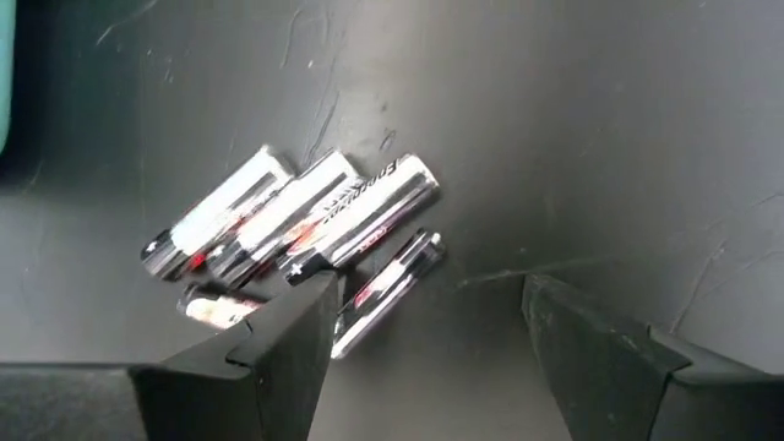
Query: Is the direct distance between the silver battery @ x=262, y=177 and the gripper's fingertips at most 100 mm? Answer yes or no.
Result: Yes
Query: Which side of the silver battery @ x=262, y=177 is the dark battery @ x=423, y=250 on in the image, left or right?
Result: Right
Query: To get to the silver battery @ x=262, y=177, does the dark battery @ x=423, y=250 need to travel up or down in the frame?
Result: Up
